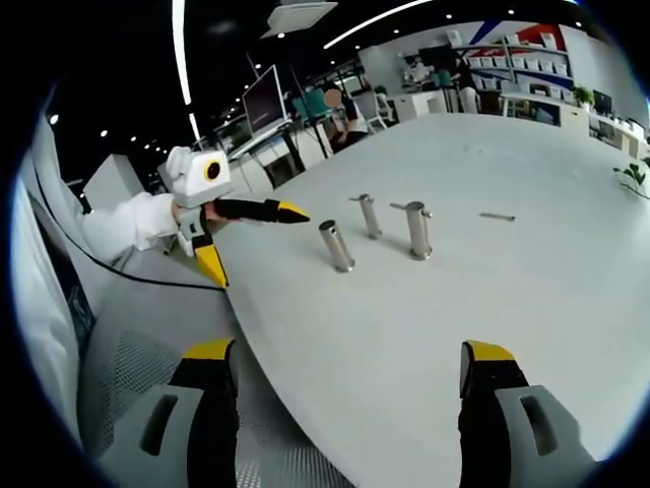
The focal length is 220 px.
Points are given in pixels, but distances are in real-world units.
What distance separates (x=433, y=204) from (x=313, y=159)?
6.730 ft

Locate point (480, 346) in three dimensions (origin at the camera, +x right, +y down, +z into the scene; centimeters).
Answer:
(7.1, 4.8, 8.3)

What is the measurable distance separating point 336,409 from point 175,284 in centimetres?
28.9

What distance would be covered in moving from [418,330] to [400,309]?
3.0cm

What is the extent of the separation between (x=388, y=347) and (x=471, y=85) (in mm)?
4635

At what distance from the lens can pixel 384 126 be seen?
2351 millimetres

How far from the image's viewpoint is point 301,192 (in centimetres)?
52.9

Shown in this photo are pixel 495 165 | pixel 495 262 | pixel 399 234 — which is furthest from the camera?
pixel 495 165

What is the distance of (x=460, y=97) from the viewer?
2.720 metres

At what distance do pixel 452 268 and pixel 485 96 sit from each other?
5.093 meters

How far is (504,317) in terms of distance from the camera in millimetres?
142

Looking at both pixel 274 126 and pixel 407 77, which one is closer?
pixel 274 126

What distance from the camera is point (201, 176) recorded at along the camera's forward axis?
21.0 centimetres

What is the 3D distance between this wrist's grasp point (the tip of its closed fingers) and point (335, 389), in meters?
0.064

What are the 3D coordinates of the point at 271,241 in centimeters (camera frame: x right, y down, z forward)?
(-12.1, -1.4, 38.6)

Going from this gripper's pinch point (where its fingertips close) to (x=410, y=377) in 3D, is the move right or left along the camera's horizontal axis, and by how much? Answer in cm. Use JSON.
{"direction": "right", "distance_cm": 5.3}

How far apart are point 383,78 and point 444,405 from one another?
5661mm

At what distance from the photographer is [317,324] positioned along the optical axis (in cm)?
21.5

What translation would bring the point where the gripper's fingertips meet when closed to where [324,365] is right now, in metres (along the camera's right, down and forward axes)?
(-0.016, 0.044, 0.051)

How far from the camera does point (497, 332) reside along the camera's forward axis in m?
0.136

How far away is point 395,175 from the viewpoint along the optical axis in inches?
16.57

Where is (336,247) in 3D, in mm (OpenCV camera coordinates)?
(-1, -2, 238)

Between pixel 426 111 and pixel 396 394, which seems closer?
pixel 396 394

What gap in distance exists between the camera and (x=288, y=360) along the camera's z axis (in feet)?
0.627

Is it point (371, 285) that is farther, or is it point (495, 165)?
point (495, 165)

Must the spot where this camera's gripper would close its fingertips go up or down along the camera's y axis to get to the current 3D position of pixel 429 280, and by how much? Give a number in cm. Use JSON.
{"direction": "up", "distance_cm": 3.0}

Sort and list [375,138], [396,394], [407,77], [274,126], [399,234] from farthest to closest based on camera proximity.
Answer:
[407,77] → [375,138] → [274,126] → [399,234] → [396,394]
